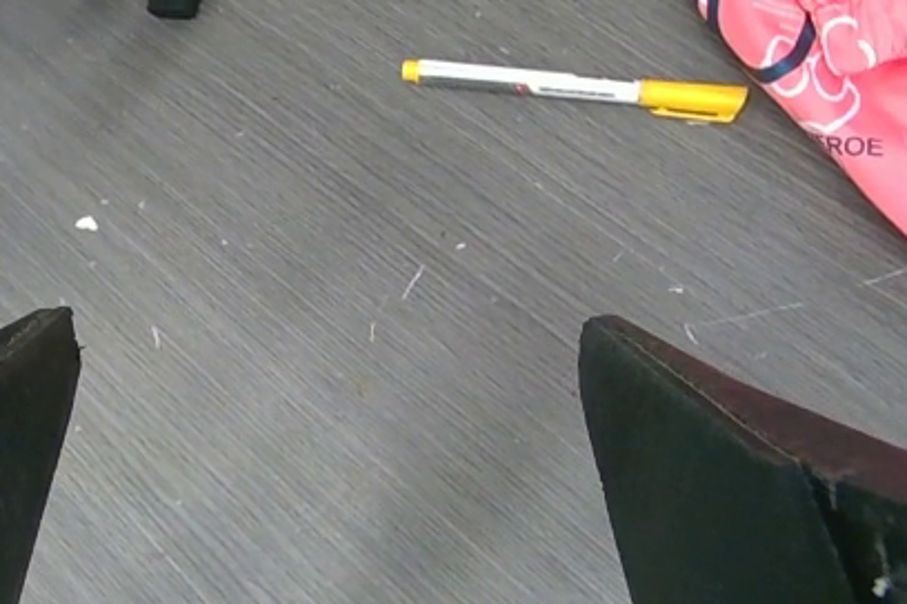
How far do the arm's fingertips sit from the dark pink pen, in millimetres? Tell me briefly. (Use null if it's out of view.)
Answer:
null
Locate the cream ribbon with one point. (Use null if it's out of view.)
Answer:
null
